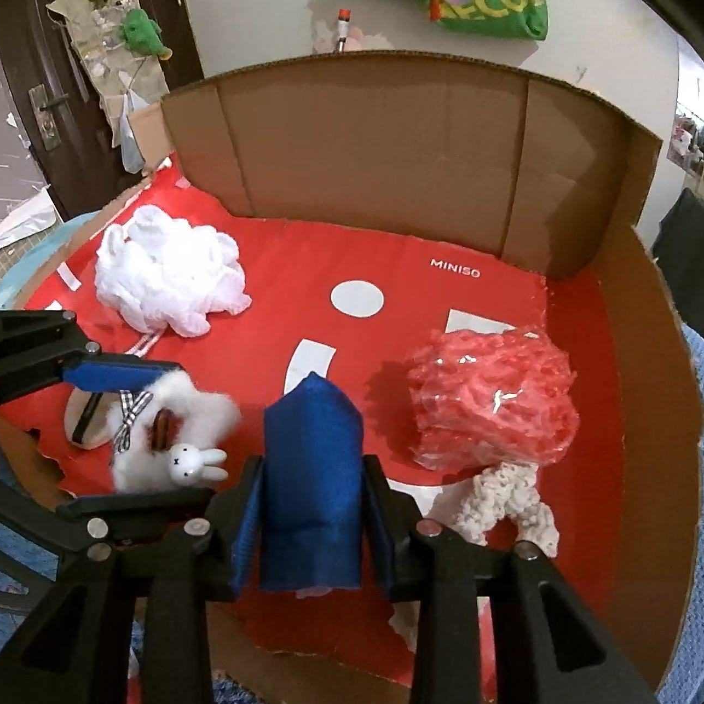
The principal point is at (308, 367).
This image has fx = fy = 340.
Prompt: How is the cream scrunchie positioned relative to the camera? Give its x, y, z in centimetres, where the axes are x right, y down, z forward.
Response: 6.9, 4.2, 9.9

